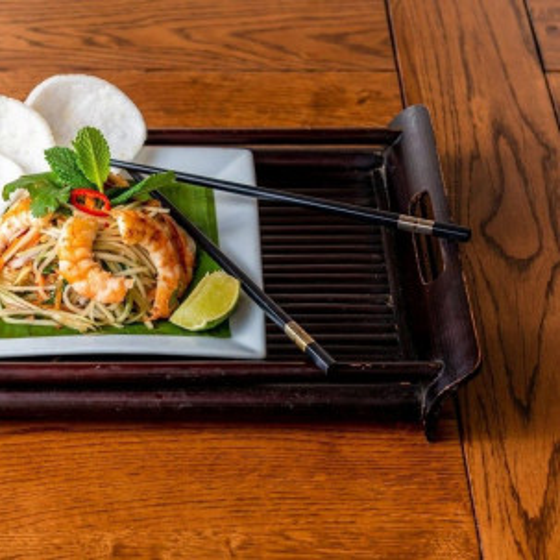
**Question:** length the pair of chopsticks at (315, 204) please
(Unit: centimeters) A rough figure will do.
**Answer:** About 24 cm.

**Question:** length the herb garnish sprig please
(Unit: centimeters) A rough figure will do.
**Answer:** About 11 cm.

**Question:** length the lime wedge please
(Unit: centimeters) A rough figure will do.
**Answer:** About 5 cm.

**Question:** Looking at the picture, what's the actual width of the lime wedge in centimeters? A rough figure will do.
**Answer:** Probably around 3 cm.

**Question:** Tell me the distance from the camera to the herb garnish sprig. (Unit: centimeters) A rough figure will do.
**Answer:** Roughly 100 cm.

